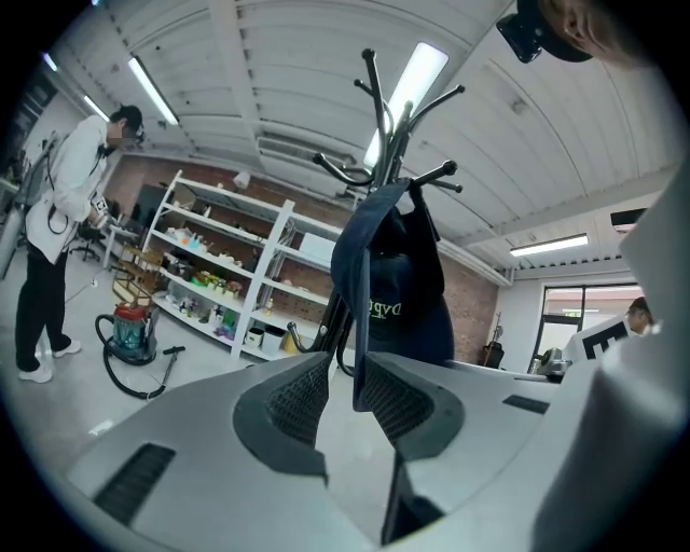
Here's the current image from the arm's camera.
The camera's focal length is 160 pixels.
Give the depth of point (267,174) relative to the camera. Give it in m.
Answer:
2.30 m.
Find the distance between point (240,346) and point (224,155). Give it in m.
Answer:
3.34 m.
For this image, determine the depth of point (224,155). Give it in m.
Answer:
2.26 m.
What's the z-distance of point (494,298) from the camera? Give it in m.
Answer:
3.21 m.
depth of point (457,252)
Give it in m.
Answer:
2.65 m.
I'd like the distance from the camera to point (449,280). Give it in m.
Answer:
2.93 m.
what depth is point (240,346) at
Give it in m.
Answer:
1.58 m.
